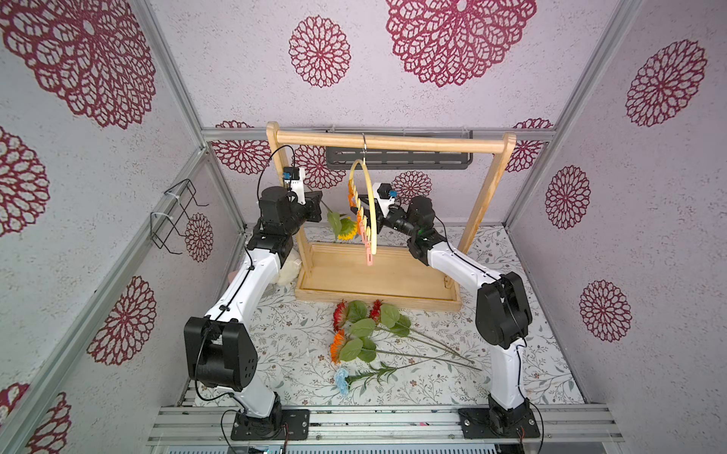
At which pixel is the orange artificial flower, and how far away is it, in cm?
(343, 348), 82.1 cm
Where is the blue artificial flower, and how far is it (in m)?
(342, 379), 0.787 m
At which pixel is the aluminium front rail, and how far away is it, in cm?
(560, 423), 77.5 cm
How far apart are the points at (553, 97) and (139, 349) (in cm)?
138.3
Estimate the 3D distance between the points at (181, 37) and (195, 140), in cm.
28.3
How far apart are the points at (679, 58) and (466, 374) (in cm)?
89.6
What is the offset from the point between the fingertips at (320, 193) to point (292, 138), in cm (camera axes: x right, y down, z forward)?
-3.8, -9.0, -16.9
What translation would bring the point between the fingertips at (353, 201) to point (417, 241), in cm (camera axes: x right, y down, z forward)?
16.5, 11.6, -8.0
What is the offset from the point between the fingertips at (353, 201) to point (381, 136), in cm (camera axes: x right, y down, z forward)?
6.6, -11.2, -17.8
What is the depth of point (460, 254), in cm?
65.0
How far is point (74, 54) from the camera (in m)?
0.546
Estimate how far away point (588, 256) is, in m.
0.853
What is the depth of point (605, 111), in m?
0.784
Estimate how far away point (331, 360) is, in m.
0.859
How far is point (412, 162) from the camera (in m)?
0.957
